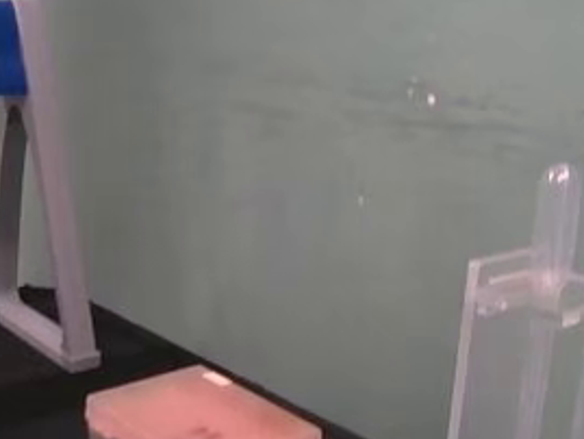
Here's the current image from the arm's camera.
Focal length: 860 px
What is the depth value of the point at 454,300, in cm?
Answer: 83.6 cm
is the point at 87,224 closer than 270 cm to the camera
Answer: Yes
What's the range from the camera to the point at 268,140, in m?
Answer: 1.015 m
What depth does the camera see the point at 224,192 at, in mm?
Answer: 1095 mm
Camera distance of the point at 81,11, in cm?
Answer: 130.0 cm
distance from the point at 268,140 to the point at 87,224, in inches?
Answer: 19.3 in
